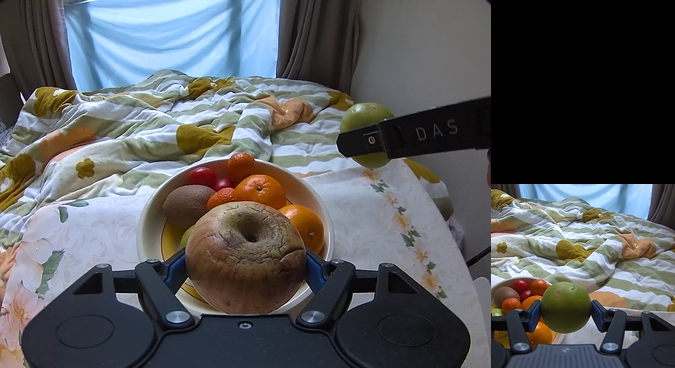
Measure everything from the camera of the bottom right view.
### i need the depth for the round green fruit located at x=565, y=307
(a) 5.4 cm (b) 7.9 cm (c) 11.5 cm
c

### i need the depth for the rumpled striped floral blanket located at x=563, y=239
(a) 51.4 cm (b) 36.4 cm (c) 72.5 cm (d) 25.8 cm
c

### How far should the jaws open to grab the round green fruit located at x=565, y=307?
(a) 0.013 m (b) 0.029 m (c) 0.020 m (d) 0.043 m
d

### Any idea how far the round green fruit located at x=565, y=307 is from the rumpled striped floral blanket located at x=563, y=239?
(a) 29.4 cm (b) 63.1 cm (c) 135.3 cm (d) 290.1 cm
b

